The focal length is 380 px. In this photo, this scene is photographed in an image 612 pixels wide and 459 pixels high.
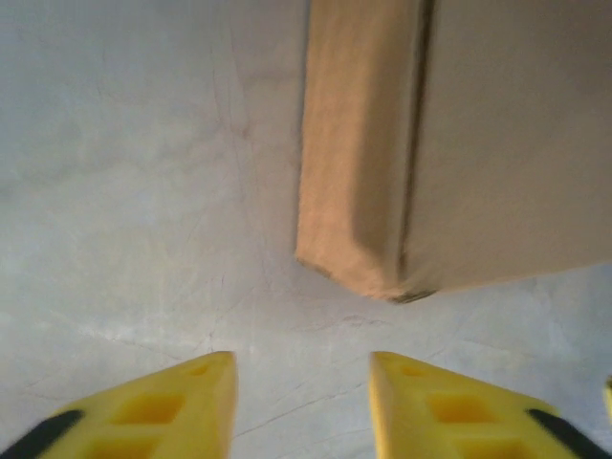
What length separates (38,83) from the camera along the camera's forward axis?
10.0 cm

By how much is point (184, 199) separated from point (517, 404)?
0.349 feet

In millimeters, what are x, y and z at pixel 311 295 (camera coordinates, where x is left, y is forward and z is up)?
(-5, 161, -28)

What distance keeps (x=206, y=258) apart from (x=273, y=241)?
27mm

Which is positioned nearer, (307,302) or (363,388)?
(307,302)

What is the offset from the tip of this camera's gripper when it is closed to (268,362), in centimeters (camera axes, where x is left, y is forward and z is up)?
(1.4, 6.4, -2.0)

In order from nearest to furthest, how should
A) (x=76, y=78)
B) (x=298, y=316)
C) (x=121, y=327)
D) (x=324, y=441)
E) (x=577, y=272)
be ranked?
(x=76, y=78) → (x=121, y=327) → (x=298, y=316) → (x=324, y=441) → (x=577, y=272)

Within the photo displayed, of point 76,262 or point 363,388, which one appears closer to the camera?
point 76,262

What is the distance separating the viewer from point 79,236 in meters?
0.112

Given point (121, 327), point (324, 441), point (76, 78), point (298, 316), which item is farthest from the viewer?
point (324, 441)

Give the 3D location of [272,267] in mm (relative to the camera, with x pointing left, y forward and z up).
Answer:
(11, 148, -14)

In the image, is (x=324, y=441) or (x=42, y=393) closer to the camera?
(x=42, y=393)

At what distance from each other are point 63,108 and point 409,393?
0.113 metres

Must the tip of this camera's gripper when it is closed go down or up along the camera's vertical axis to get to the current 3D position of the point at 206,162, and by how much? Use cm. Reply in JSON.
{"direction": "up", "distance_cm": 5.8}

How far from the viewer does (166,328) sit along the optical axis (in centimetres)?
13.2

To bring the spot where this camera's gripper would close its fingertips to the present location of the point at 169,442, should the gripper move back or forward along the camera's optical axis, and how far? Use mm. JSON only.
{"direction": "back", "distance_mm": 37}

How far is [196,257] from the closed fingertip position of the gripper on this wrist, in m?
0.060

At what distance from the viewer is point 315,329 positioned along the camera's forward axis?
0.545 ft

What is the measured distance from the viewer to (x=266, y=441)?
165 millimetres

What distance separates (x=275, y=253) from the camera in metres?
0.148

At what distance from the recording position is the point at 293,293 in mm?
156

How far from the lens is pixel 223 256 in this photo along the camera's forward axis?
0.137m

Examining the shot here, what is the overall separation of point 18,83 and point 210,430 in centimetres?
9.9

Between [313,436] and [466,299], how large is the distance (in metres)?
0.116

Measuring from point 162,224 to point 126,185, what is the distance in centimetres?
1.6

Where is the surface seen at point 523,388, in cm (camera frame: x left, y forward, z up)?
(-17.0, 28.3, -12.0)

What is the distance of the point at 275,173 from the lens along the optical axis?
14.1 cm
